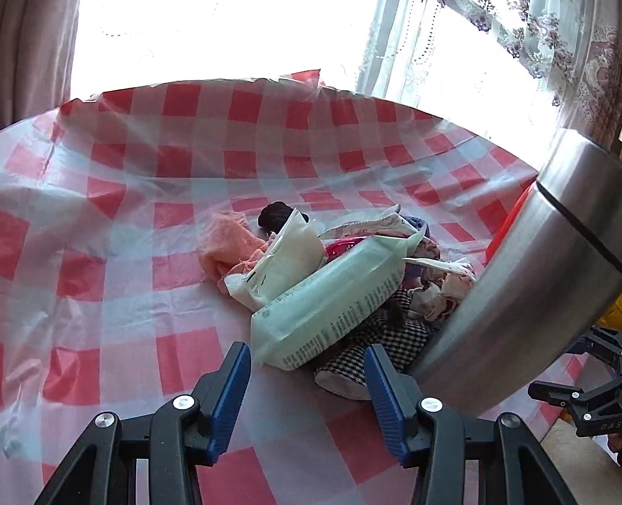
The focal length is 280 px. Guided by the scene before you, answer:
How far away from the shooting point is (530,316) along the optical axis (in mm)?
85

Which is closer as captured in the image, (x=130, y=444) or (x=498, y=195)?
(x=130, y=444)

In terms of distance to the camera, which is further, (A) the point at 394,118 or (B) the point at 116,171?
(A) the point at 394,118

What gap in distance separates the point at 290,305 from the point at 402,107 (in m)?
0.58

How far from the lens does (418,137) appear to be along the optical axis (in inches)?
22.68

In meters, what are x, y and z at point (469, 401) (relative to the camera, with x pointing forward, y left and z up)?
(0.119, -0.087, -0.078)

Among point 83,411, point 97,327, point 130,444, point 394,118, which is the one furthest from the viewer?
point 394,118

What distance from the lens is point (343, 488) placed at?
0.14 meters

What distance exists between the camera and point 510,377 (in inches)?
3.97

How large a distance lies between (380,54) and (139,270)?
26.89 inches

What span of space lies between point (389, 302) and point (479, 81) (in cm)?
81.9

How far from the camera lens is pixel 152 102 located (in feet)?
1.15

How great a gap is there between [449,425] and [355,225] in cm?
14.7

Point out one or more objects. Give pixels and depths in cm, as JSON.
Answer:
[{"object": "steel flask", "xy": [539, 281], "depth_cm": 8.0}, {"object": "red-checked tablecloth", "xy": [82, 244], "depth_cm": 22.9}, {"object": "pale green wipes pack", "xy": [329, 302], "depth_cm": 15.7}, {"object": "white pouch", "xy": [283, 258], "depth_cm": 22.2}, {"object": "orange cloth", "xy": [229, 249], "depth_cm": 24.9}]

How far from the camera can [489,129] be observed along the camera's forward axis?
0.74 metres

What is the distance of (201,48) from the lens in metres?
0.38

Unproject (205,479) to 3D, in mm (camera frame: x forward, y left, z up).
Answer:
(130, 69, -147)

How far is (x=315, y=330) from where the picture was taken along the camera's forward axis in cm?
15.4
